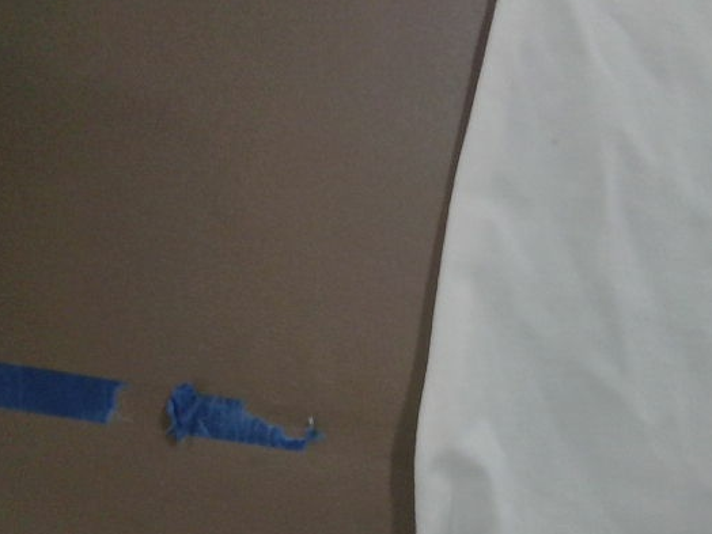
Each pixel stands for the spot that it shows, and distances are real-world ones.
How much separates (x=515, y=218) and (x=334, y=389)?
0.068 metres

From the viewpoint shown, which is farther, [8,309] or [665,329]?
[665,329]

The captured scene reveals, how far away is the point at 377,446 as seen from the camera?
15.8 cm

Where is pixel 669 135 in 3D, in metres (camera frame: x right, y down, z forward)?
(0.093, -0.039, 0.184)

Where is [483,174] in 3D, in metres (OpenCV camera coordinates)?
(0.035, -0.025, 0.174)

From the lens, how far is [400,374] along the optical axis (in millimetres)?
162

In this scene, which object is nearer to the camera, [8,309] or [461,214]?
[8,309]

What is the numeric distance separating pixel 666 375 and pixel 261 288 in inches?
4.48

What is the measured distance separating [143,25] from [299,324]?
8.6cm

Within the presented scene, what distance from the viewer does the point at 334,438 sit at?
15.7cm

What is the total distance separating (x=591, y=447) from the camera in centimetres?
16.6

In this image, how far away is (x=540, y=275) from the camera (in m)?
0.171

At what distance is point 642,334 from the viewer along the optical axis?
0.567 ft

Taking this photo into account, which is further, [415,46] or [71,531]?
[415,46]

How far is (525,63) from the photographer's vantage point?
0.593ft

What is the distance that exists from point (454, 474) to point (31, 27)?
0.154 m

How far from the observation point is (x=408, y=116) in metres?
0.173

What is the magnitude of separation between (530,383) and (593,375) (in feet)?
0.060

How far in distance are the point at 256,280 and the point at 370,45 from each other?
0.072 metres

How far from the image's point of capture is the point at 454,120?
0.175 meters

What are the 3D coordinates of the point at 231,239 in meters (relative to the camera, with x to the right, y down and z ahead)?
(-0.031, -0.007, 0.161)
